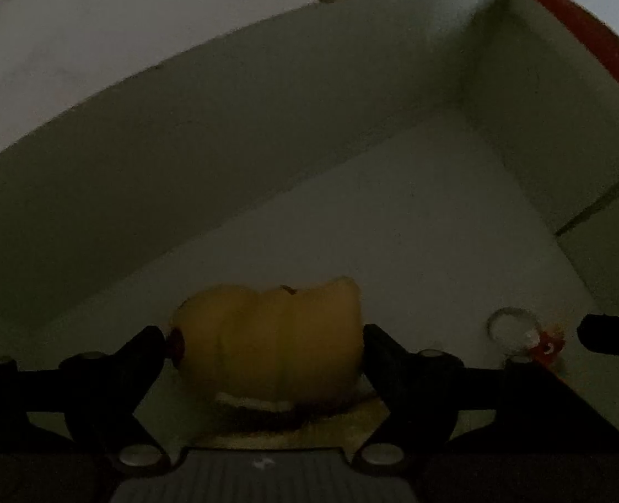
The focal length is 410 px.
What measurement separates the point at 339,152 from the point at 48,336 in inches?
6.71

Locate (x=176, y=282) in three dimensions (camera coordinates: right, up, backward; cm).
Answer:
(-6.1, -1.4, -18.6)

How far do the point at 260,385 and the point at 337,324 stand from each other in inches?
1.17

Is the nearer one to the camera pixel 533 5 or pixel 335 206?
pixel 533 5

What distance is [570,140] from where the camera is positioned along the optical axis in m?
0.168

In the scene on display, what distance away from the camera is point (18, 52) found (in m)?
0.233

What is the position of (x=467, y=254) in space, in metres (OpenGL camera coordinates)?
(0.080, -0.002, -0.202)

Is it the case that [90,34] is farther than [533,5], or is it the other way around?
[90,34]

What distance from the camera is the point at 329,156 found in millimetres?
204

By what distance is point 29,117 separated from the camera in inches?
8.39

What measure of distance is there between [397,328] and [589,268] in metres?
0.114

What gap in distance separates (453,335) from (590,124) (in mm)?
118

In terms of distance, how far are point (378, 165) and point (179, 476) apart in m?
0.187

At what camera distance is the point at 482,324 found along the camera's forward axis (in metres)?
0.189

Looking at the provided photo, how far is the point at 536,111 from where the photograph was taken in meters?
0.180

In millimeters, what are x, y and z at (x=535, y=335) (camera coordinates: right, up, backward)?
(113, -41, -185)

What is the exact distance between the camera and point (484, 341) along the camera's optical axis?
18.6 cm

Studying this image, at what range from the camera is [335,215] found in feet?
0.671

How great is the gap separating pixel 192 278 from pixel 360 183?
0.096 m

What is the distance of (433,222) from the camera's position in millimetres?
207

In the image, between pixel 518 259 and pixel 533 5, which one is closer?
pixel 533 5
